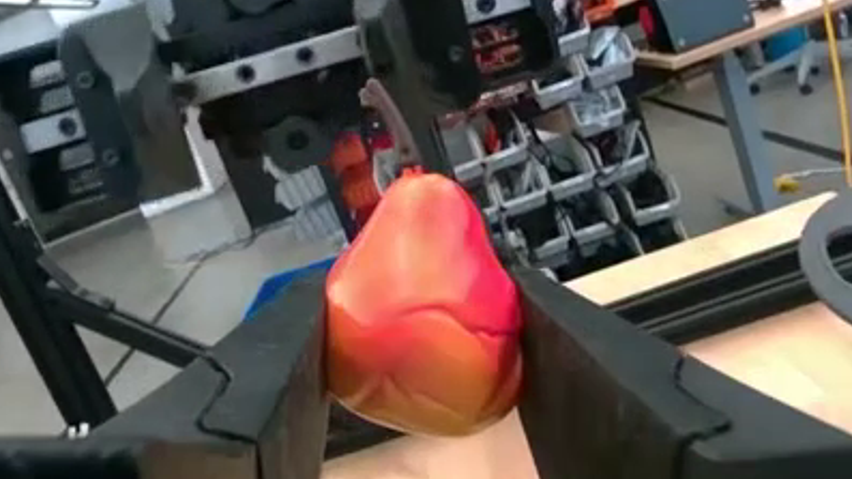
[INFO] width of the small orange-red fruit in scene (centimetres): 3
[INFO] sensor-to-small orange-red fruit distance (centimetres): 9
